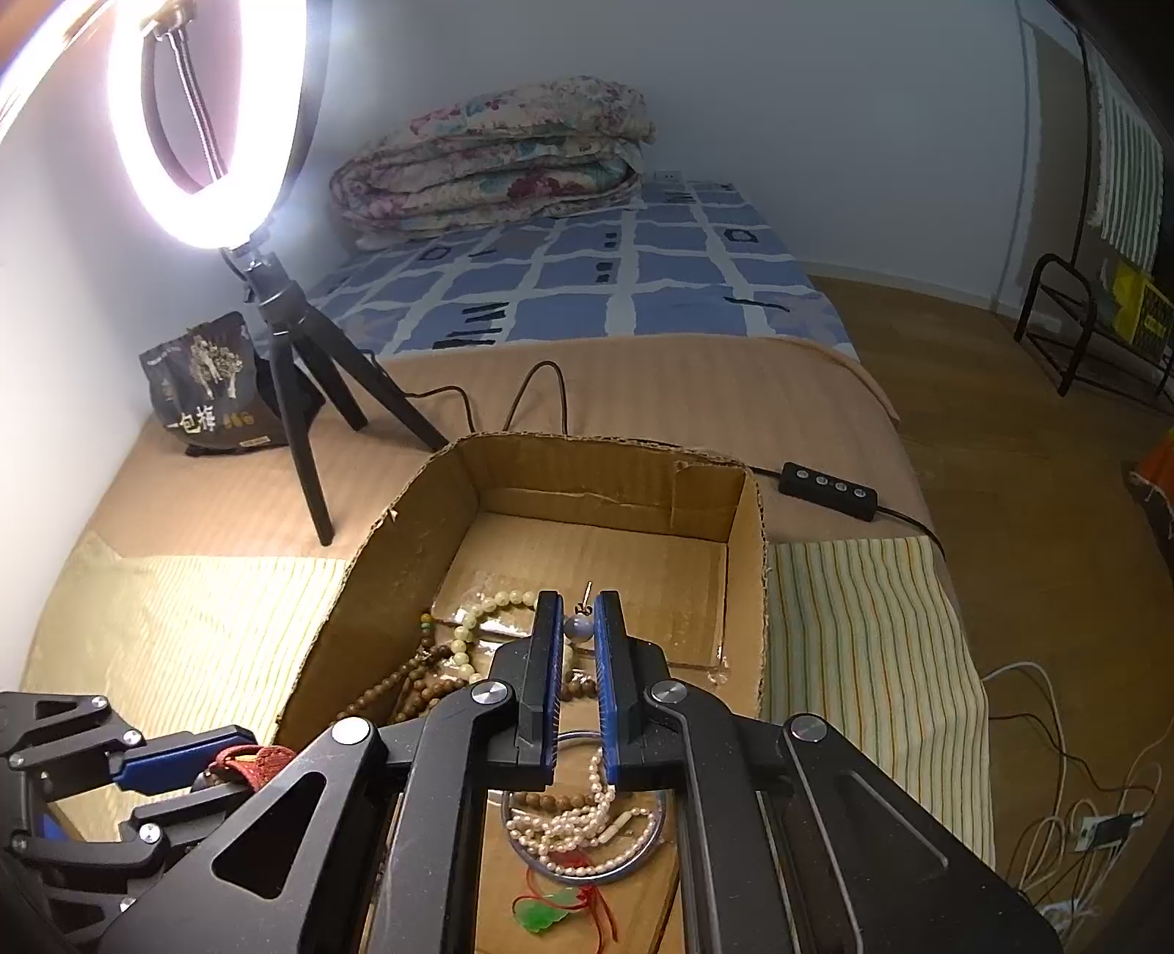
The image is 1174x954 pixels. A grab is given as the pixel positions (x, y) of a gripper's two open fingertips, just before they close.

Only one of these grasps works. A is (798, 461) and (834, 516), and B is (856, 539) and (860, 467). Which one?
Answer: B

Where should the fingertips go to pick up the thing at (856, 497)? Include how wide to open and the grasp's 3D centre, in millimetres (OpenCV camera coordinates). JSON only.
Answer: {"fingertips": [[768, 481], [884, 506]], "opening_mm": 84, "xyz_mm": [161, 4, 260]}

